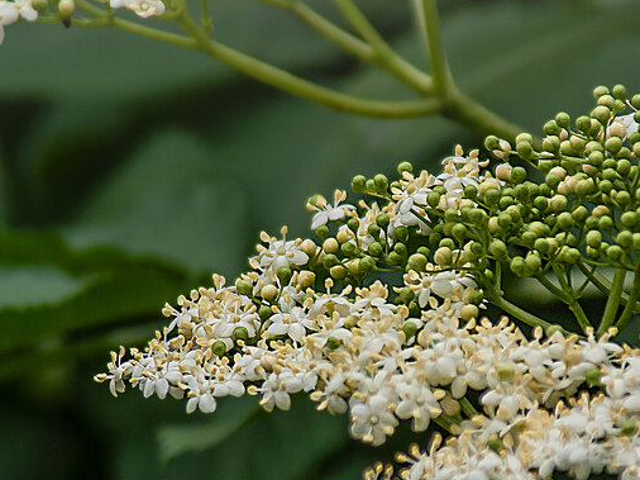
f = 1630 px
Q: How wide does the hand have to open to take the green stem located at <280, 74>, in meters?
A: 0.003 meters
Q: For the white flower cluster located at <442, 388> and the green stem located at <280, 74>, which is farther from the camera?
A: the green stem
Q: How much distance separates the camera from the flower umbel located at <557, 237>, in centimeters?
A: 24.4 centimeters
